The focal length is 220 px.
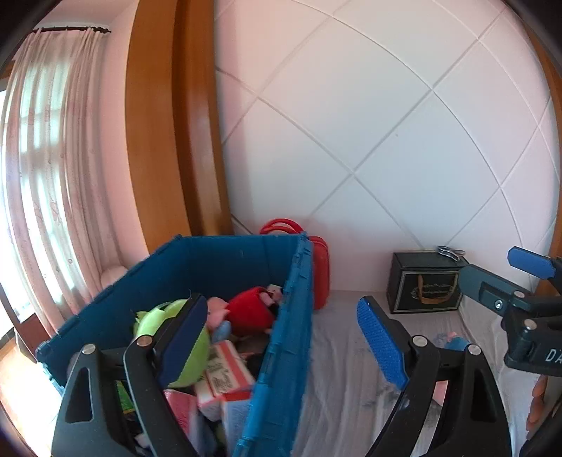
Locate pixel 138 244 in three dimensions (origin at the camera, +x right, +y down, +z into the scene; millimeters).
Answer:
(-861, 41, 1117)

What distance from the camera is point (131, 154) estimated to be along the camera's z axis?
66.0cm

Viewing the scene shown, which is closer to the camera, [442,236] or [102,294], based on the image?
[102,294]

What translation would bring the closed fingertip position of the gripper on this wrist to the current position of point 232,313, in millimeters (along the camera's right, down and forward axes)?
(-96, 118, 282)

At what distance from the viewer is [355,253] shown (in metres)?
0.716

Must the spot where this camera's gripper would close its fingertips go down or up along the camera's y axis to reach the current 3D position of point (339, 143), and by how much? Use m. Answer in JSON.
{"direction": "up", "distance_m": 0.321}

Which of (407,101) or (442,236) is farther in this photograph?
(442,236)

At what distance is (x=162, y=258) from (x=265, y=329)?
1.078 feet

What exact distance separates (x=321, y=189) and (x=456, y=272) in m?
0.514

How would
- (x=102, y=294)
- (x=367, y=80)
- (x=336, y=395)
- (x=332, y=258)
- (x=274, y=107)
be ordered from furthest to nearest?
(x=332, y=258)
(x=274, y=107)
(x=367, y=80)
(x=336, y=395)
(x=102, y=294)

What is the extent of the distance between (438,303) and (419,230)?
0.253m

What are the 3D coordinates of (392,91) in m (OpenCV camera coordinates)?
(0.340, -0.444, 0.482)

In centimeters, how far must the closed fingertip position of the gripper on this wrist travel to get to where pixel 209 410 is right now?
21.3

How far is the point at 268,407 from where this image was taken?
0.514 feet

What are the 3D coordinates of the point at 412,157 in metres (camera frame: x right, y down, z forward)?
(0.405, -0.247, 0.544)

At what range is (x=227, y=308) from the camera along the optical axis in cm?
42.2

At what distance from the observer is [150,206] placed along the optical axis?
2.364 feet

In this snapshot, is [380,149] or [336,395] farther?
[380,149]

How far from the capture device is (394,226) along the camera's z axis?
0.640 meters

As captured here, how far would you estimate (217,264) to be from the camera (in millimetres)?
617

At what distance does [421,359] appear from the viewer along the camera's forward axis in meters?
0.056

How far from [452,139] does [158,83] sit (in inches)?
39.15

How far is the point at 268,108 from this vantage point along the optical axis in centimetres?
61.5

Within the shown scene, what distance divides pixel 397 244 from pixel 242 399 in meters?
0.655

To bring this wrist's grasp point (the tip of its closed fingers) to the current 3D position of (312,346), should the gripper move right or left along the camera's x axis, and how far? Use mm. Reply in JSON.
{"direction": "right", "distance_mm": 93}

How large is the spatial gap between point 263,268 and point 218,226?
23.6 cm

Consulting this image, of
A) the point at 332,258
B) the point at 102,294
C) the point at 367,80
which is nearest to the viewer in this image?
the point at 102,294
